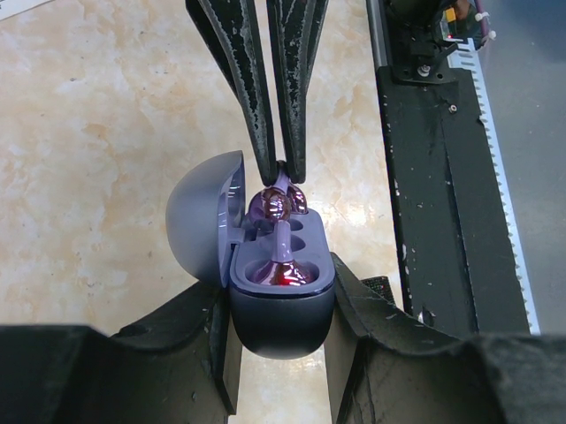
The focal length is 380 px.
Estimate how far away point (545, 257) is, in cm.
38.1
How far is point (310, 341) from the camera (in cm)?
9.4
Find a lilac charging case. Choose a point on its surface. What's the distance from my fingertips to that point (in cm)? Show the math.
Where the fingertips would meet: pixel (282, 261), depth: about 14.9 cm
Lilac charging case: pixel (222, 246), depth: about 9.2 cm
Forward = object depth - fingertip depth = 9.2 - 14.9 = -5.7 cm
Right of the fingertips: about -1.4 cm
Down from the fingertips: about -1.1 cm
Straight-line distance = sqrt(forward^2 + right^2 + down^2) = sqrt((-5.7)^2 + (-1.4)^2 + (-1.1)^2) = 6.0 cm
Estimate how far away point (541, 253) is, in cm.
38.2
